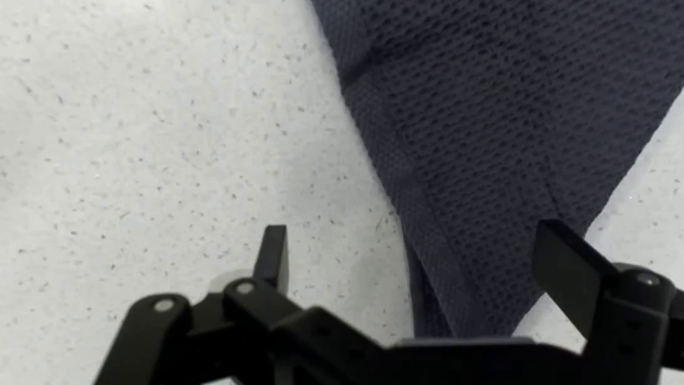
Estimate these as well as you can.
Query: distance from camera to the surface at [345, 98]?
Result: 205mm.
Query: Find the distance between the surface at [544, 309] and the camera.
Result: The camera is 266mm from the surface at [544, 309].
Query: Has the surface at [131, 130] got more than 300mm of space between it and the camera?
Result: no
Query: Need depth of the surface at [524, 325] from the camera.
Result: Depth: 270mm.
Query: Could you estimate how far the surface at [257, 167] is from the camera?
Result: 215mm or so.
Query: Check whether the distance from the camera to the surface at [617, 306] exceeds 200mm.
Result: no
